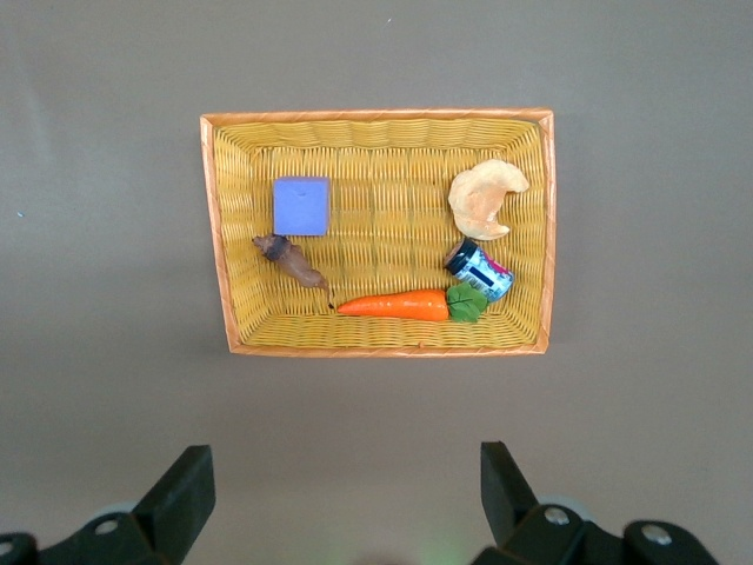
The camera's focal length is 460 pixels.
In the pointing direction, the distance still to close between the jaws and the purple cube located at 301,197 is 37.1 centimetres.
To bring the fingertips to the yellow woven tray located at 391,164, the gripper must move 2.9 centimetres right, 16.0 centimetres up and 41.6 centimetres forward.
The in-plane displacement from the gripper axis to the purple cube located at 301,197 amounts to 7.4 centimetres left and 11.7 centimetres up.
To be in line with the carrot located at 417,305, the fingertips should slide 6.1 centimetres right.
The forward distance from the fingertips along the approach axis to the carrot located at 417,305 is 40.4 centimetres.
